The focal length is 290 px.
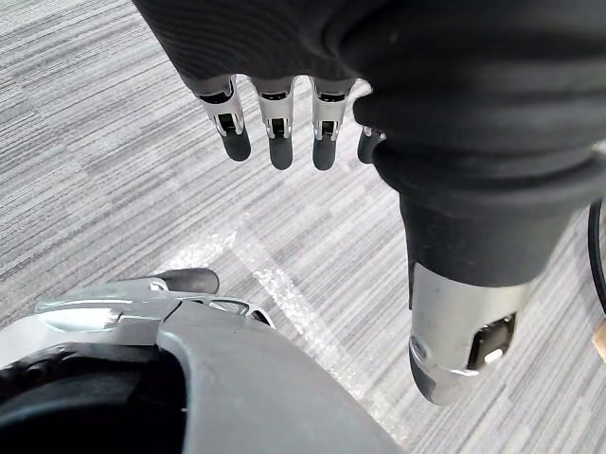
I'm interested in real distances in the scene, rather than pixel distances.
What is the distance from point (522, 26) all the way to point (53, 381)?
0.645 feet

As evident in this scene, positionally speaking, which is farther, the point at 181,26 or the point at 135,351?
the point at 135,351

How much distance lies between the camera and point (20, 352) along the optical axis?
0.495 ft

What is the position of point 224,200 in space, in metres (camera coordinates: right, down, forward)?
(-0.162, -0.065, 0.537)

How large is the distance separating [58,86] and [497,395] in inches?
44.07

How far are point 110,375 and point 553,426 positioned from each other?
1.09m

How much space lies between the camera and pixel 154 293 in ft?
0.98

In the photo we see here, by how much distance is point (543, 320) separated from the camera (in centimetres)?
79.2

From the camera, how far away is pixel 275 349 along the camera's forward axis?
12.2cm

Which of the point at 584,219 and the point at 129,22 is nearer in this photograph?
the point at 129,22

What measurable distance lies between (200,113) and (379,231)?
0.43 meters

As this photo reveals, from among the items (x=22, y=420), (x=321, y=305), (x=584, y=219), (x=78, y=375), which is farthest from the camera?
(x=584, y=219)

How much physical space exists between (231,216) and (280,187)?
11.3 cm

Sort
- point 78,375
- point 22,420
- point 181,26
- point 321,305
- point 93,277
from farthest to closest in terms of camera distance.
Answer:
point 321,305
point 93,277
point 78,375
point 22,420
point 181,26

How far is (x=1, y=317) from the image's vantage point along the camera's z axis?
0.42 meters

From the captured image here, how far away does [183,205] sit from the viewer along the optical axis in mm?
514

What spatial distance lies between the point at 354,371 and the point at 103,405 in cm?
54.8

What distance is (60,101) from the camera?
470 mm

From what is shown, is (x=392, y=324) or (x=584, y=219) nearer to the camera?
(x=392, y=324)

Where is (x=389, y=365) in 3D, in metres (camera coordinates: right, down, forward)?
(0.170, 0.282, 0.622)

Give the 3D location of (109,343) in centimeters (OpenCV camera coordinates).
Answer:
(-10.6, 5.7, 15.1)

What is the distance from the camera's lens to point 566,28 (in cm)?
3.8

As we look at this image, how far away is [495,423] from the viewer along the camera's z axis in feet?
2.32
